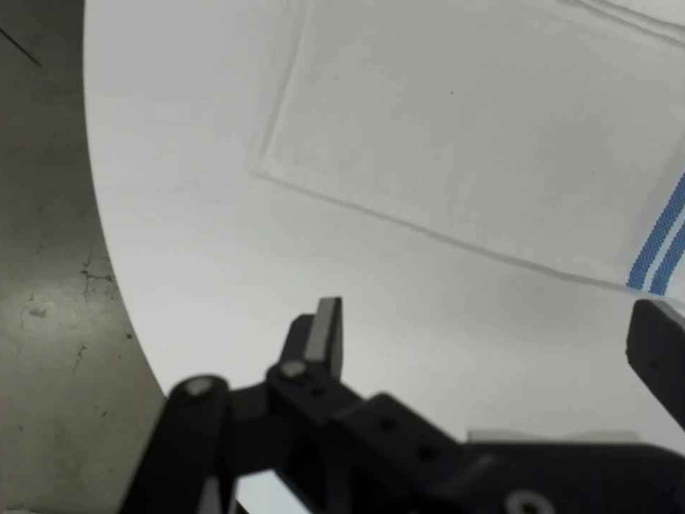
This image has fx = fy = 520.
In this photo, does the towel at <484, 129> lie less than 400 mm from the point the shot was taken from? (Y/N)
Answer: Y
